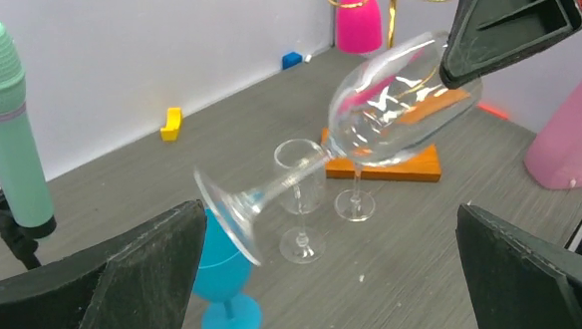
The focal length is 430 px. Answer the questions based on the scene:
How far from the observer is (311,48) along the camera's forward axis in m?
1.128

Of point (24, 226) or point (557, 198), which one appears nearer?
point (24, 226)

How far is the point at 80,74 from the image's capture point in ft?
2.466

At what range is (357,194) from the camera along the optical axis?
711mm

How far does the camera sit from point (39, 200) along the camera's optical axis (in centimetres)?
42.1

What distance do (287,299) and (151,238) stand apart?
500 mm

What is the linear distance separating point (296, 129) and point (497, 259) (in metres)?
0.768

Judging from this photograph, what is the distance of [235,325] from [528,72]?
0.730 meters

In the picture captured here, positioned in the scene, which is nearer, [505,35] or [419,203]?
[505,35]

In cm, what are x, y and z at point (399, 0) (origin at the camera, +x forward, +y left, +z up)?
(97.5, -25.3, 38.4)

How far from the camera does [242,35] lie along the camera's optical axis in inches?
37.46

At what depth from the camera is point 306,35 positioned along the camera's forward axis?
1.093 m

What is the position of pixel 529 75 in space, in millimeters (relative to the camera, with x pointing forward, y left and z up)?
(826, -488, 182)

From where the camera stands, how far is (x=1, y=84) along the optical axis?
1.056 feet

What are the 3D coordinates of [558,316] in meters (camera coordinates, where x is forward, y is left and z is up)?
(0.077, -0.051, -0.029)

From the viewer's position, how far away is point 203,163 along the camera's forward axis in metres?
0.800

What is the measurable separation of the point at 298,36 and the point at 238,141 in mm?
375

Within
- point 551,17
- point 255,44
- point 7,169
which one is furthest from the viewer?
point 255,44

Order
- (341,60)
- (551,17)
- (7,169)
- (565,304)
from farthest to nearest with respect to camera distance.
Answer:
(341,60)
(7,169)
(551,17)
(565,304)

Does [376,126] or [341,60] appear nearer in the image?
[376,126]

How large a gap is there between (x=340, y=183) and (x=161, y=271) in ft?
2.104

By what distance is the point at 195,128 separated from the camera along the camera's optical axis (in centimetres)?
88.1

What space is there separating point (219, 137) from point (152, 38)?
21.6 centimetres
